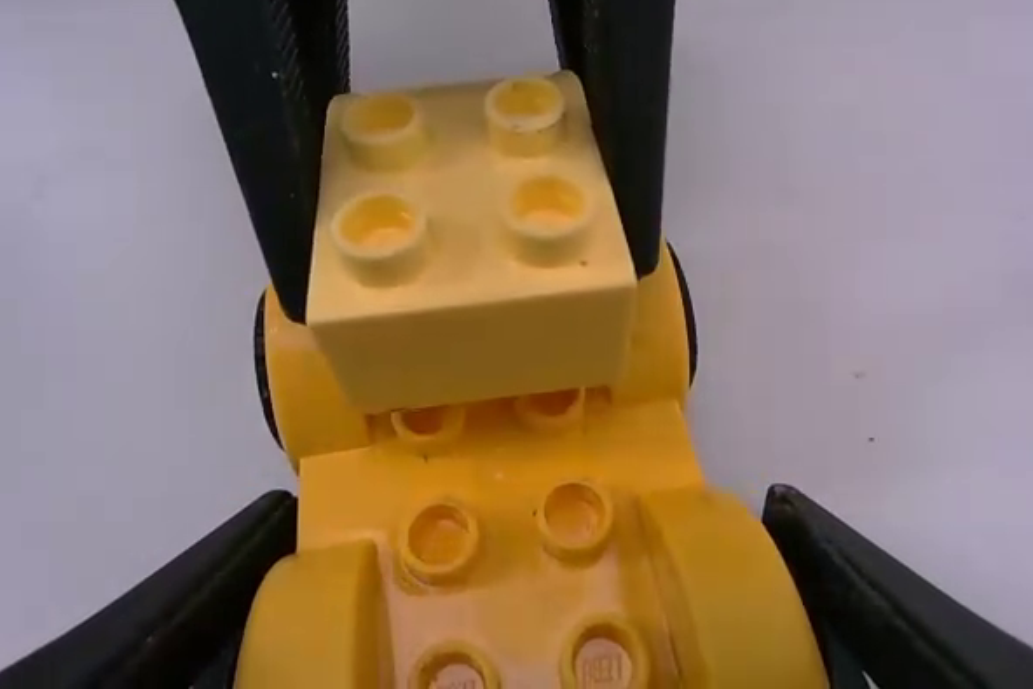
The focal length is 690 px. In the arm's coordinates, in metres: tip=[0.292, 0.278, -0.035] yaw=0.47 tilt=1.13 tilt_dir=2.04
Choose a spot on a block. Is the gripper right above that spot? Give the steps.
Block: pixel (470, 231)
Where the gripper would land: (530, 529)
Error right in the image ≈ -0.006 m
Error up in the image ≈ 0.017 m
Image right, in the arm's axes = (cos(yaw), sin(yaw)) = (cos(0.47), sin(0.47)) = (0.892, 0.453)
Image up, in the arm's axes = (-sin(yaw), cos(yaw)) = (-0.453, 0.892)
Move = error right × image right + error up × image up = -0.006 × (0.892, 0.453) + 0.017 × (-0.453, 0.892) = (-0.013, 0.012) m
New position = tip + move = (0.292, 0.278) + (-0.013, 0.012) = (0.279, 0.290) m
Length of the move = √((-0.013)² + 0.012²) = 0.018 m
Lined up (within 0.02 m)? 0.018 < 0.02, so yes
